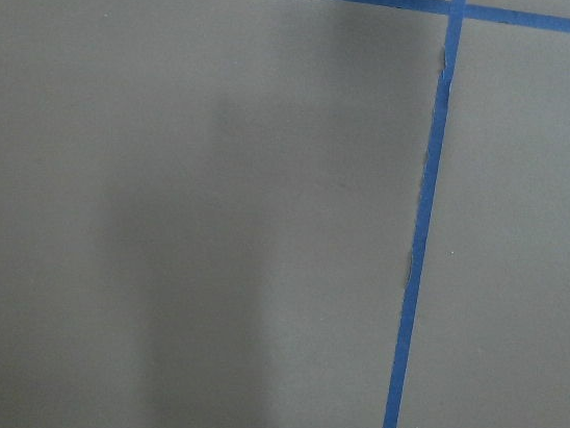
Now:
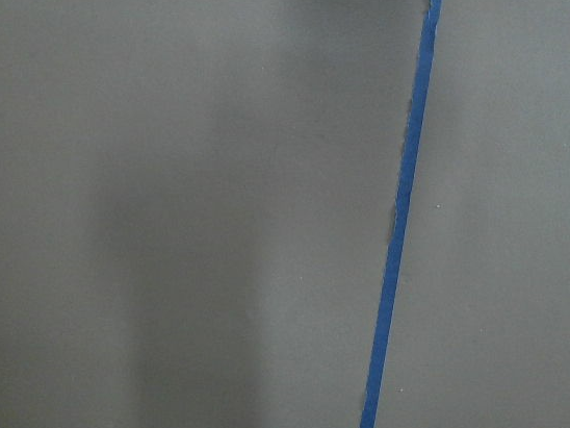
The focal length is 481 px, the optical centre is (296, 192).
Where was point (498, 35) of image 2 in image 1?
[508, 93]
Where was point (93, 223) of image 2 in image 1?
[124, 264]
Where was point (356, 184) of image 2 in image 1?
[374, 230]
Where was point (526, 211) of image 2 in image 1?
[536, 258]
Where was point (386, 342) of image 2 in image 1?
[402, 381]
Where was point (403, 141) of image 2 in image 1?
[419, 190]
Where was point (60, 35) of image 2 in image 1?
[98, 87]
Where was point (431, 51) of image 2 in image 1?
[445, 107]
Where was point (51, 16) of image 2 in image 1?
[90, 69]
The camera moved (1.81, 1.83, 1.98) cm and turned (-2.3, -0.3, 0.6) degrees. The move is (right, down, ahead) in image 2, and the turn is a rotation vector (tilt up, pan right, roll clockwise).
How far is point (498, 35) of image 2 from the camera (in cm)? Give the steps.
In image 1: (508, 93)
Lens distortion: small
With the camera's turn undone = (508, 93) rotated by (2.3, 0.3, -0.6) degrees = (512, 70)
Disparity in y = 70 - 35 = 35 px
Pixels from centre = 70 - 192 = -122 px
Depth = (focal length · move down - pixels from centre · move ahead) / disparity = (481 · 1.83 - (-122) · 1.98) / 35 = (880.23 - (-241.56)) / 35 = 1121.79 / 35 = 32.1 cm
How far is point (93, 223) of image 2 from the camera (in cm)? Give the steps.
In image 1: (124, 264)
Lens distortion: small
With the camera's turn undone = (124, 264) rotated by (2.3, 0.3, -0.6) degrees = (128, 246)
Disparity in x = 128 - 93 = 35 px
Pixels from centre = 128 - 296 = -168 px
Depth = (focal length · move right - pixels from centre · move ahead) / disparity = (481 · 1.81 - (-168) · 1.98) / 35 = (870.61 - (-332.64)) / 35 = 1203.25 / 35 = 34.4 cm
